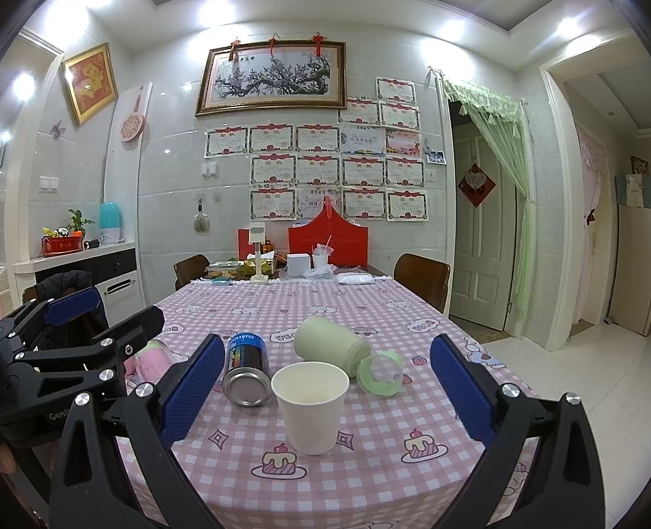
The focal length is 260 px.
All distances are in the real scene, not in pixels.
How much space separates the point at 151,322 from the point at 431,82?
6.684 feet

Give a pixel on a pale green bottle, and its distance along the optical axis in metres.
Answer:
(330, 346), 0.361 metres

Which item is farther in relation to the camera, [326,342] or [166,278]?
[166,278]

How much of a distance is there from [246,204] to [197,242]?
39.0cm

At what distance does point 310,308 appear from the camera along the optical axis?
2.291 feet

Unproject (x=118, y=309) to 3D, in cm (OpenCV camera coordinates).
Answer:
(-123.8, 27.0, 116.2)

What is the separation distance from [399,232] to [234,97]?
1.368 meters

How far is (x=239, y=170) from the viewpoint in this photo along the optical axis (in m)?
1.408

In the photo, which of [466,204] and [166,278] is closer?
[166,278]

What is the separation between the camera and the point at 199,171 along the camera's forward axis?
1.383 metres

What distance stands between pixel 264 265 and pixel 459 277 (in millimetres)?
2050

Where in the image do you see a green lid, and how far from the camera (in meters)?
(379, 373), 0.337 meters

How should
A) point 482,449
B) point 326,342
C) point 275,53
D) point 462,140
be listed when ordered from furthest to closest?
1. point 462,140
2. point 275,53
3. point 326,342
4. point 482,449

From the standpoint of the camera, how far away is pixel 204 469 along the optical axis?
17.6 centimetres

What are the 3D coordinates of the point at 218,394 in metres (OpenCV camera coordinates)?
(-0.152, 0.185, 0.312)

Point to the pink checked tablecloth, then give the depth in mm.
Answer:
[369, 307], 694 mm

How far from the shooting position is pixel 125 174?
1.294 m

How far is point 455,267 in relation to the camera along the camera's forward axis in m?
2.381

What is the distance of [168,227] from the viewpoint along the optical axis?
1.416 metres

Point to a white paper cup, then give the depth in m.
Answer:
(312, 406), 0.195 m

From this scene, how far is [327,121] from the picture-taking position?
1404 mm
